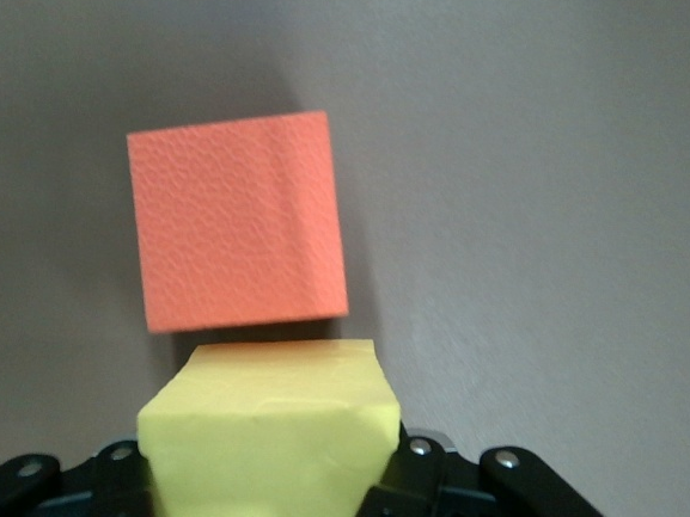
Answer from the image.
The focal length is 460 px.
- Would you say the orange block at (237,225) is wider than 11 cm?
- No
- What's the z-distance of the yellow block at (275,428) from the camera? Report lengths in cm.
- 10.9 cm
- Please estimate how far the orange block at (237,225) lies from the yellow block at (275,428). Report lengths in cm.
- 5.5 cm
